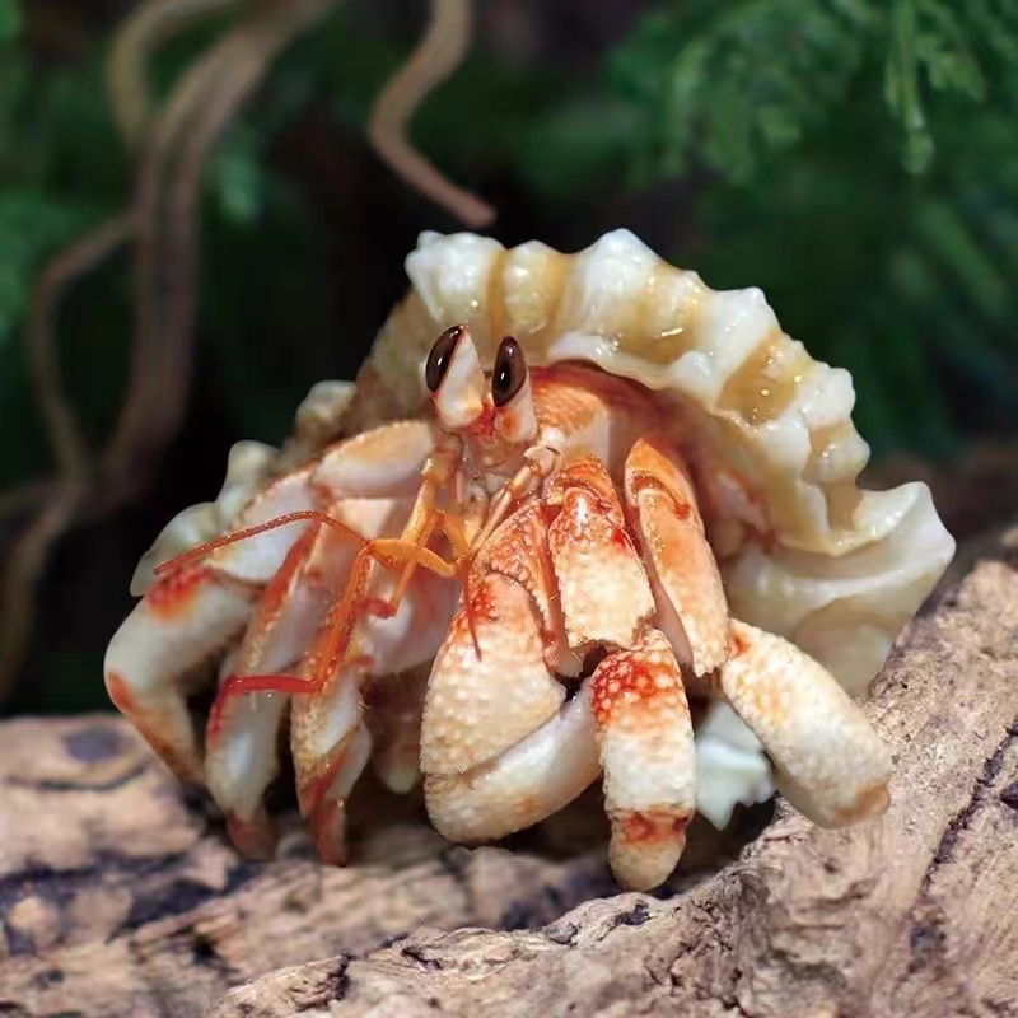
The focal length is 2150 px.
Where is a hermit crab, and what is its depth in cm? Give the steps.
Position in the image: (538, 568)
Edges: (112, 644), (927, 498)
Apparent size = sqrt((927 - 112)**2 + (644 - 498)**2) = 828 px
Physical size ~ 5.2 cm
Distance from the camera = focal length * physical size / apparent size = 2150 * 5.2 / 828 = 13.5 cm
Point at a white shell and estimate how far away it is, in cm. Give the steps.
Position in the image: (733, 404)
Edges: (423, 236), (901, 627)
Apparent size = sqrt((901 - 423)**2 + (627 - 236)**2) = 618 px
Physical size ~ 3.9 cm
Distance from the camera = focal length * physical size / apparent size = 2150 * 3.9 / 618 = 13.6 cm
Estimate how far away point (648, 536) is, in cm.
13.0
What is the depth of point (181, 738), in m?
0.14
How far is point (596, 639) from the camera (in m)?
0.13
